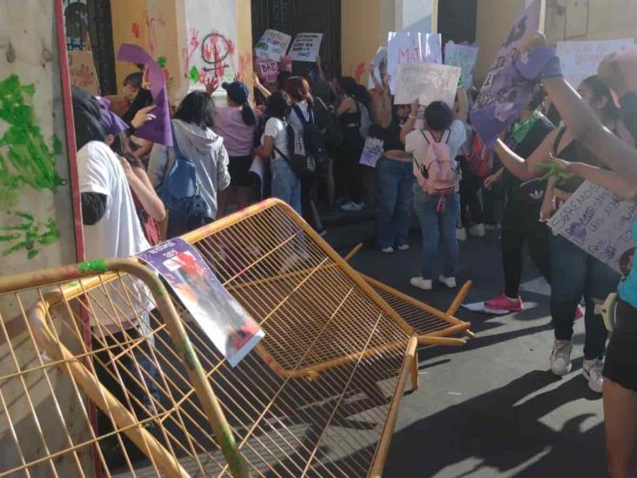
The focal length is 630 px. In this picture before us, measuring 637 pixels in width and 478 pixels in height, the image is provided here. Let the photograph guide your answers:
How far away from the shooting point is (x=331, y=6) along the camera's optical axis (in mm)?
9914

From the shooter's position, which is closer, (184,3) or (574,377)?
(574,377)

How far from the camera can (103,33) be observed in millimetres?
7484

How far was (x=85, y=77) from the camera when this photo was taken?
5.30 m

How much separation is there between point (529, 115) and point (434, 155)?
1148mm

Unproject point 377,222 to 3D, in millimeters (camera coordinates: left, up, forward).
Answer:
(-707, 199, 7609)

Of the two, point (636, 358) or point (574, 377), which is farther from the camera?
point (574, 377)

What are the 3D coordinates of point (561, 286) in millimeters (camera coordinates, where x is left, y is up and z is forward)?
(-1562, -302, 4062)

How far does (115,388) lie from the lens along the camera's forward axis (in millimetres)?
2846

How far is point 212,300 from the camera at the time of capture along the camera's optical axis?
70.3 inches

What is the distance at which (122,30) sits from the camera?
741cm

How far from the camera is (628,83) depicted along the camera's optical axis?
10.00ft

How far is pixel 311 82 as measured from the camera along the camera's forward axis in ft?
29.0

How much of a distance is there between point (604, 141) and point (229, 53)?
5779 millimetres

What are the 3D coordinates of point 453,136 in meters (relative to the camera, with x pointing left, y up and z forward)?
(-1.27, 0.96, 5.93)

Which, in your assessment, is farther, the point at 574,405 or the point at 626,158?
the point at 574,405

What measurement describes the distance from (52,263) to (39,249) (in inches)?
2.8

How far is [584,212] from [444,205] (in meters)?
2.65

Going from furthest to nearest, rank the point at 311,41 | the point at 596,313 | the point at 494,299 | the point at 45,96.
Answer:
the point at 311,41, the point at 494,299, the point at 596,313, the point at 45,96

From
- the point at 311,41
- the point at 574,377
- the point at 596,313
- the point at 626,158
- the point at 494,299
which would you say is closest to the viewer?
the point at 626,158

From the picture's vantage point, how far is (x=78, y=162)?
2.49 m

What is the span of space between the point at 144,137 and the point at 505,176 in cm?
320

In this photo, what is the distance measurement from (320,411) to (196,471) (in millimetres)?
831
